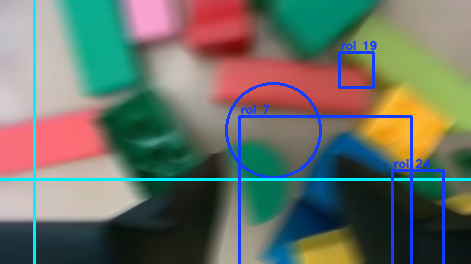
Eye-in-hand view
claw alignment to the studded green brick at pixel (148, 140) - Left: 6.0cm, then up: 0.2cm.
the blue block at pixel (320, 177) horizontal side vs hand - Right.
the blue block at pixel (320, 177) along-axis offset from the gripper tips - 1.8cm.
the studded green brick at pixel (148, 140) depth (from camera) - 13.2cm.
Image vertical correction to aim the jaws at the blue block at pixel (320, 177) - Down.
